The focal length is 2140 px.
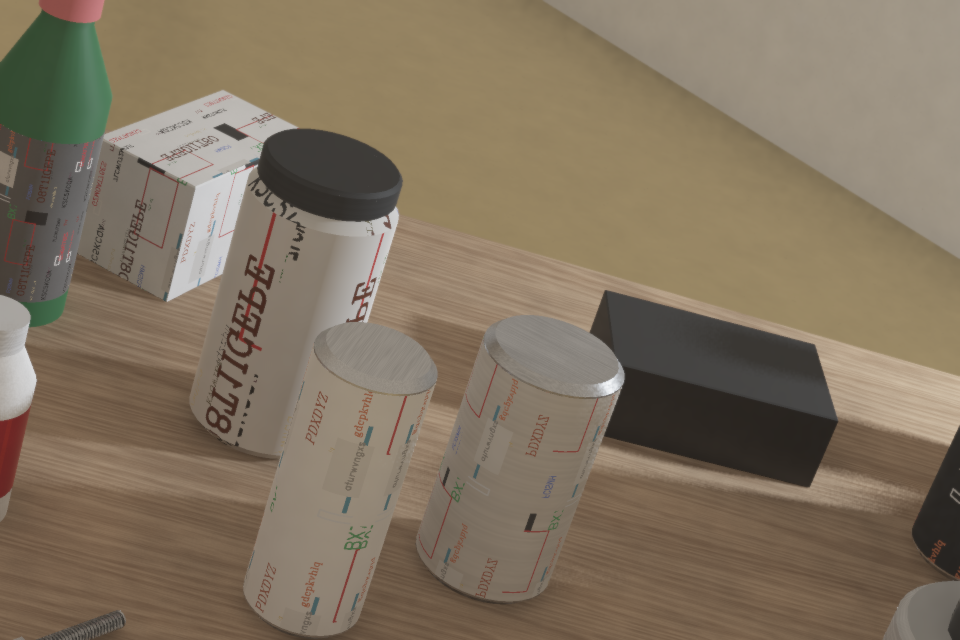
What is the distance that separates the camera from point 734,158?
3847 mm

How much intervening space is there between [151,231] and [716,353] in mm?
315

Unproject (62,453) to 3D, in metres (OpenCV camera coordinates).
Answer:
(-0.194, 0.062, 0.995)

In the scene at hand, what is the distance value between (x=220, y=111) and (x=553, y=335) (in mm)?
323

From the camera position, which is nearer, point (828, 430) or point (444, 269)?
point (828, 430)

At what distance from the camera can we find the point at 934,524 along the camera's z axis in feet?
3.708

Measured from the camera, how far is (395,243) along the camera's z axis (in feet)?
4.233

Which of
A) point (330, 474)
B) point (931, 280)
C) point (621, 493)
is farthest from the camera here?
point (931, 280)

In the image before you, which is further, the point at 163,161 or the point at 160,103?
the point at 160,103

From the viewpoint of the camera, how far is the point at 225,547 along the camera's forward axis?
3.175 ft

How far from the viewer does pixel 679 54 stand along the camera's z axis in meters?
4.090

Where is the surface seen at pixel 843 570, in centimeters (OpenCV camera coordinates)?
(18.8, 13.0, 110.8)

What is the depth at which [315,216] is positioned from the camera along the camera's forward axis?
0.980 m

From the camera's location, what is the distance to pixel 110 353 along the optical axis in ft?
3.559

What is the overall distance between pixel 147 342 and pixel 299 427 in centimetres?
24.0

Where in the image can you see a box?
[174, 192]

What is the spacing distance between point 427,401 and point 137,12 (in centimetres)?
285.6

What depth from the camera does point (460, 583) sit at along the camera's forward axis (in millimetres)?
982
